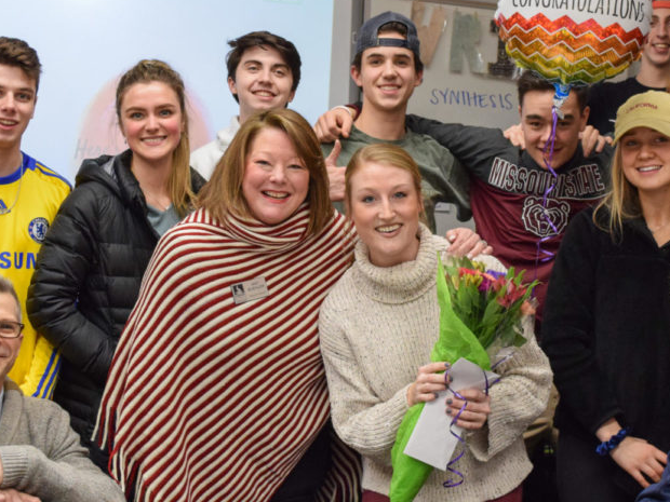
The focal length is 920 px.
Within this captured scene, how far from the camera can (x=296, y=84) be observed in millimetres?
3062

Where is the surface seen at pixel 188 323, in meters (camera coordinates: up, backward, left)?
(-0.17, -2.18, 0.34)

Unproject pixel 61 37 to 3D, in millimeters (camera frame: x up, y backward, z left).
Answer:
(834, -3649, 1067)

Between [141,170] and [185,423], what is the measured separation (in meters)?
0.76

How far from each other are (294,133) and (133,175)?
1.90 ft

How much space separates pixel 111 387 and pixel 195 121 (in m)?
1.82

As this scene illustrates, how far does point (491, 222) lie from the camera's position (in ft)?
9.29

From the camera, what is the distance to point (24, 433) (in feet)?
7.12

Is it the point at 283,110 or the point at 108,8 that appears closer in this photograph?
the point at 283,110

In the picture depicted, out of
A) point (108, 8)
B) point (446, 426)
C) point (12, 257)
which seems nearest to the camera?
point (446, 426)

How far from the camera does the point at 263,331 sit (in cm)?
221

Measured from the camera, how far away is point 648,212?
89.3 inches

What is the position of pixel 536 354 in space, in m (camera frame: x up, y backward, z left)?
(-0.25, -2.18, -0.48)

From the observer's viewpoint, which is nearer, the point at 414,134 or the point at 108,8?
the point at 414,134

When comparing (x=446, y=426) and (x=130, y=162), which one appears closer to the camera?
(x=446, y=426)

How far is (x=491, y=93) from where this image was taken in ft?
13.8

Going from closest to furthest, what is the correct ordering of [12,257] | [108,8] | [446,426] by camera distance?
[446,426]
[12,257]
[108,8]

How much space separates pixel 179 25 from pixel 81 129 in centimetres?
58

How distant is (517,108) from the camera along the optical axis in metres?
4.23

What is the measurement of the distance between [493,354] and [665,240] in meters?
0.55

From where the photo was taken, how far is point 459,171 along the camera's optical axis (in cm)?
286

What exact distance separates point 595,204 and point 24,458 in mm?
1724

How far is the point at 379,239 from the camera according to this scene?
2.17m
